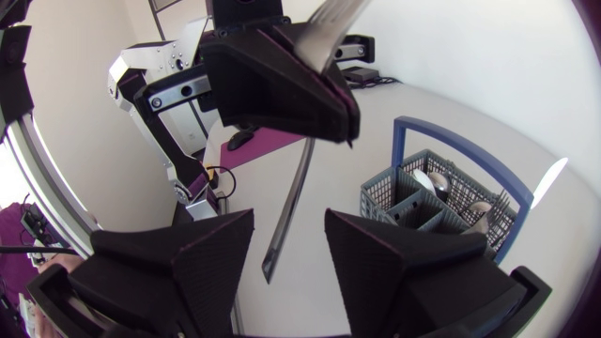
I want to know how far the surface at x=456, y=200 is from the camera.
Around 26.0 cm.
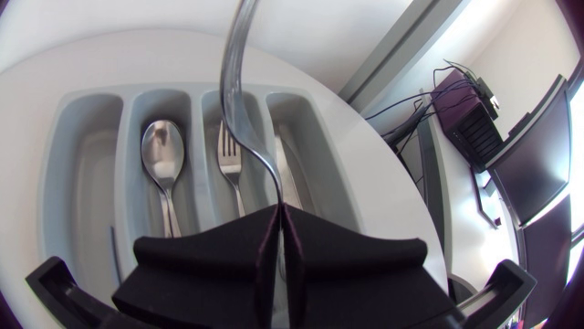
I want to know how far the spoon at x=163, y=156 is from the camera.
Around 16.6 cm.
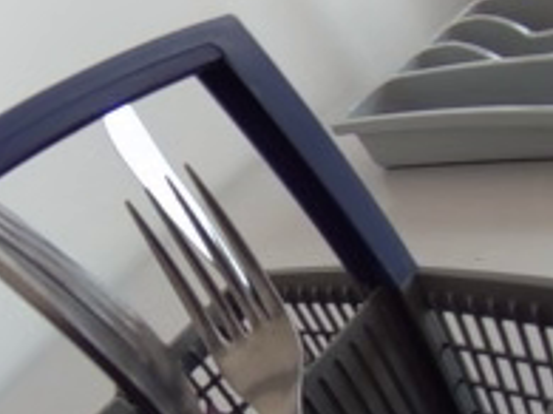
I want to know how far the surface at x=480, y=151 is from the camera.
Around 47.2 cm.
